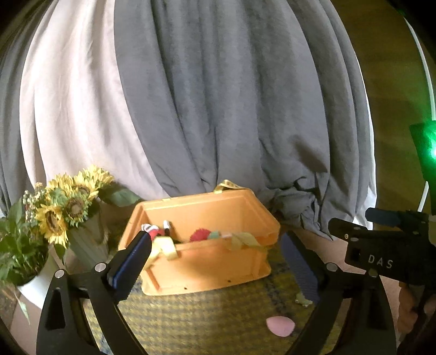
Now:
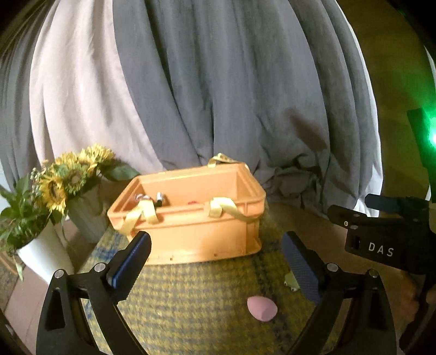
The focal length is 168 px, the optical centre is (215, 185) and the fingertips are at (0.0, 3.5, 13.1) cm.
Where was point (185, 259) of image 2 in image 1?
[199, 287]
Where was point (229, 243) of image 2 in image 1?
[240, 269]
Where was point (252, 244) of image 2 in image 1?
[263, 268]
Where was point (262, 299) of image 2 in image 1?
[280, 318]
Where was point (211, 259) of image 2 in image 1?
[225, 285]
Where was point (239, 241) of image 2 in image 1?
[250, 266]
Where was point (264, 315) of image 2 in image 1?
[283, 331]
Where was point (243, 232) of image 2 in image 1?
[253, 257]
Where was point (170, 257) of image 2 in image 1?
[184, 287]
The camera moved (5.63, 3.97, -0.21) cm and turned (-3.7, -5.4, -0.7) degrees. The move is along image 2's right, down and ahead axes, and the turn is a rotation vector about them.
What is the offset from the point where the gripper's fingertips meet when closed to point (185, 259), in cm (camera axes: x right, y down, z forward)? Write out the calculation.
Match in image 1: (199, 287)
Lens distortion: large, but it has little effect on this depth
Corrected for the turn = (199, 287) rotated by (3.7, 5.4, 0.7) degrees = (214, 272)
Shift in x = 214 − 185 = 29 px
Pixels from centre = 214 − 215 = -1 px
Depth = (focal length × move right − pixels from centre × move ahead) ÷ shift = (168 × 5.63 − (-1) × (-0.21)) ÷ 29 = (945.84 − 0.21) ÷ 29 = 945.63 ÷ 29 = 32.6 cm
Right of the camera ≈ -6.4 cm
Down from the camera ≈ 15.5 cm
Offset = (right, down, depth) − fingertips = (-6.4, 15.5, 32.6) − (0.0, 3.5, 13.1) = (-6.4, 12.0, 19.5) cm
Is that point where the fingertips would close? no
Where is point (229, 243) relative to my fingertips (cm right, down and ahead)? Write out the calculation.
Match in image 1: (240, 269)
Lens distortion: too large to triangulate
Depth ≈ 32.1 cm
Right of the camera ≈ 2.7 cm
Down from the camera ≈ 11.6 cm
Offset = (right, down, depth) − fingertips = (2.7, 11.6, 32.1) − (0.0, 3.5, 13.1) = (2.7, 8.1, 19.0) cm
Is that point where the fingertips would close? no
